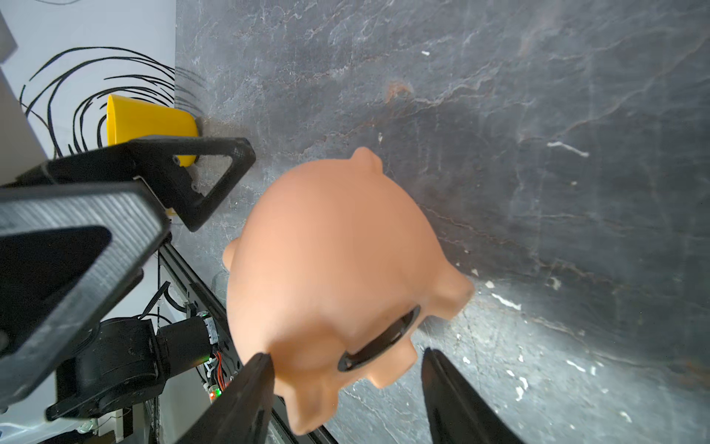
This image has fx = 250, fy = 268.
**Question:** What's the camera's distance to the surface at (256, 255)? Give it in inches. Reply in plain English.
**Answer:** The surface at (256, 255) has a depth from the camera of 3.8 in.

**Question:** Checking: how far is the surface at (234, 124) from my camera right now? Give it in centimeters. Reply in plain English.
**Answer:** The surface at (234, 124) has a depth from the camera of 31.2 cm.

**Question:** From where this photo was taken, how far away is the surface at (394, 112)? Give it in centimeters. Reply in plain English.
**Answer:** The depth of the surface at (394, 112) is 16.6 cm.

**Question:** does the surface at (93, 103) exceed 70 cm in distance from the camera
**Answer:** no

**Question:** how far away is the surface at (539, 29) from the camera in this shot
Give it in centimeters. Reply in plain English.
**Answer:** In this image, the depth of the surface at (539, 29) is roughly 11.5 cm.

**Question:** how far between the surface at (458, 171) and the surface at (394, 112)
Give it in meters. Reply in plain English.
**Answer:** The real-world distance between the surface at (458, 171) and the surface at (394, 112) is approximately 0.058 m.

